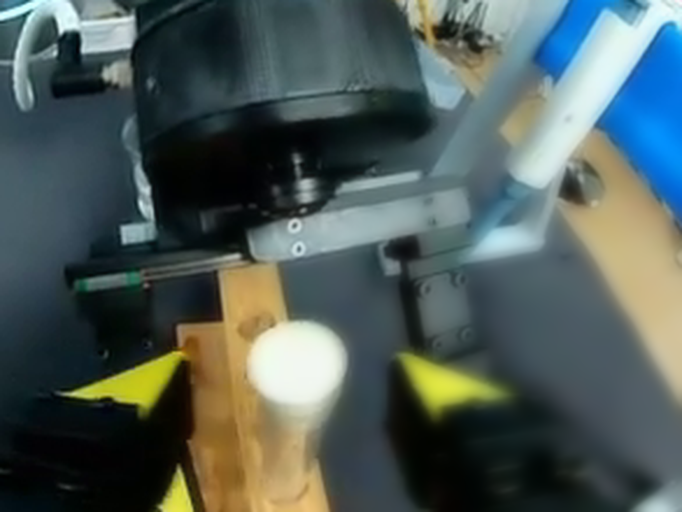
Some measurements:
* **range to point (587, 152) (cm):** 200.2
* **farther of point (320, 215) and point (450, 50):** point (450, 50)
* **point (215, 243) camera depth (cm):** 15.2
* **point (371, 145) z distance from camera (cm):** 10.6
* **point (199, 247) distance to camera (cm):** 15.2
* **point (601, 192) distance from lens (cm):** 179.1
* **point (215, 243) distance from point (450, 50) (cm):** 254.2
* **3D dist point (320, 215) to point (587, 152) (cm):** 221.8
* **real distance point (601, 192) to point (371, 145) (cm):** 200.0
